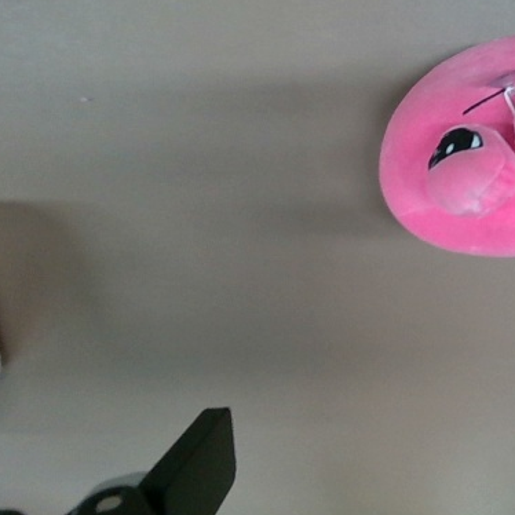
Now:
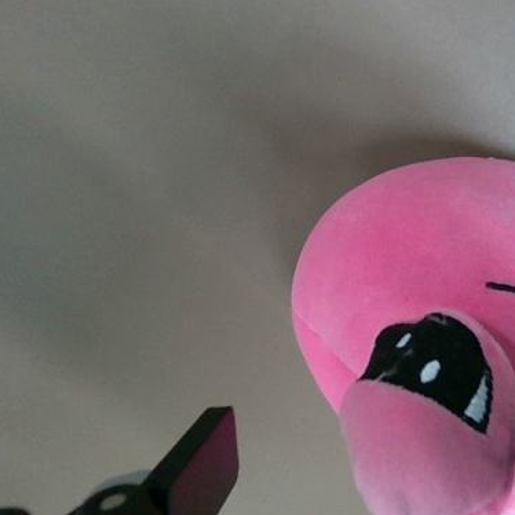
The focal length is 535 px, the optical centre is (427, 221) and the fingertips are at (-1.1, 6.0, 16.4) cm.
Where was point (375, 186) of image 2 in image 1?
[390, 126]
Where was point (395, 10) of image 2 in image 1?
[332, 41]
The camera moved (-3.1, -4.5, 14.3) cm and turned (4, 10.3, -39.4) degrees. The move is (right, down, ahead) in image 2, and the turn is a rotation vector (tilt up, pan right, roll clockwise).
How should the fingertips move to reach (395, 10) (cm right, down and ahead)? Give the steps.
In image 1: (332, 41)
Lens distortion: small
Corrected for the turn = (332, 41) rotated by (-4, -10.3, 39.4) degrees = (367, 24)
Parallax in x = 367 − 395 = -28 px
Pixels from centre = 367 − 427 = -60 px
Depth = (focal length × move right − pixels from centre × move ahead) ÷ parallax = (535 × (-3.1) − (-60) × 14.3) ÷ (-28) = (-1658.5 − (-858)) ÷ (-28) = -800.5 ÷ (-28) = 28.6 cm
Right of the camera = (x − centre x) × depth ÷ focal length = (395 − 427) × 28.6 ÷ 535 = -1.7 cm
Down from the camera = (y − centre y) × depth ÷ focal length = (10 − 221) × 28.6 ÷ 535 = -11.3 cm
Offset = (right, down, depth) − fingertips = (-1.7, -11.3, 28.6) − (-1.1, 6.0, 16.4) = (-0.6, -17.3, 12.2) cm
Is that point where the fingertips would close? no
